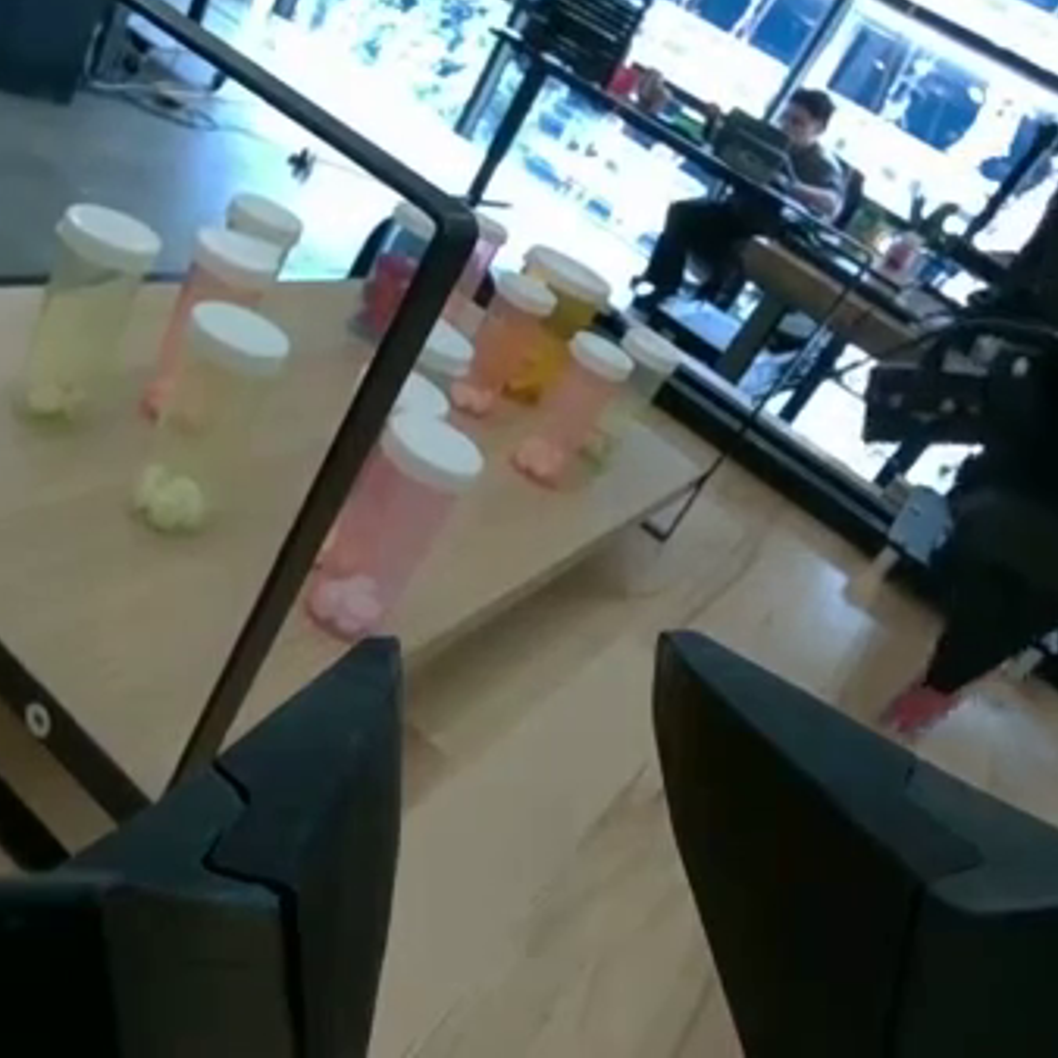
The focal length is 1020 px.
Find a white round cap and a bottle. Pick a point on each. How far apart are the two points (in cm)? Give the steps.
White round cap: at (436, 458), depth ≈ 26.2 cm
Bottle: at (107, 245), depth ≈ 28.1 cm
Gap across the image ≈ 10.9 cm
Depth gap = 28.1 - 26.2 = 1.9 cm
Distance = sqrt(gap across the image^2 + depth gap^2) = sqrt(10.9^2 + 1.9^2) = 11.1 cm
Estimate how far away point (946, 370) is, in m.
0.41
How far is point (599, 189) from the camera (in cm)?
335.5
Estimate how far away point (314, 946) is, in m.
0.07
